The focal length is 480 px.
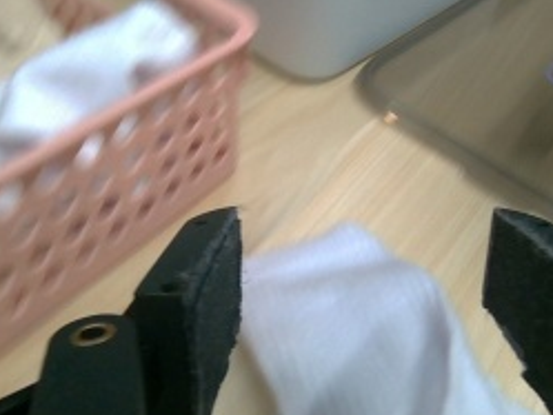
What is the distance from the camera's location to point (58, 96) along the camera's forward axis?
0.614 feet

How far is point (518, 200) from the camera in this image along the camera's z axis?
255 mm

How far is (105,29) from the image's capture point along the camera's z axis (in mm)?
198

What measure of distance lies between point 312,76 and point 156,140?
14.4cm

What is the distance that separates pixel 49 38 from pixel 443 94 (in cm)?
23.0

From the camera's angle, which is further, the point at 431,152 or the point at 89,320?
the point at 431,152

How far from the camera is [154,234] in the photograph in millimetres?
230

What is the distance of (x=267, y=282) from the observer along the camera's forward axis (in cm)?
20.2

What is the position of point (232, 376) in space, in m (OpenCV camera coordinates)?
(-0.017, 0.067, 0.193)

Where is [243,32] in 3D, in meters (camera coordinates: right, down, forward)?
(-0.013, -0.071, 0.197)

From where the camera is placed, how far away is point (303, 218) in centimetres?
24.3

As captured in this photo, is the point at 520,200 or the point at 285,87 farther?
the point at 285,87

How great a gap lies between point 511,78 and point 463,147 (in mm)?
89

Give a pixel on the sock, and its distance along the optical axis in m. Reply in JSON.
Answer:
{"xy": [374, 356], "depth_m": 0.176}

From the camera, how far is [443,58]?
33.5 centimetres

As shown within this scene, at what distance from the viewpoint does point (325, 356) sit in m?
0.18

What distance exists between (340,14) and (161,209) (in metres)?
0.15

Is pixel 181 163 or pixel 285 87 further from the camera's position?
pixel 285 87
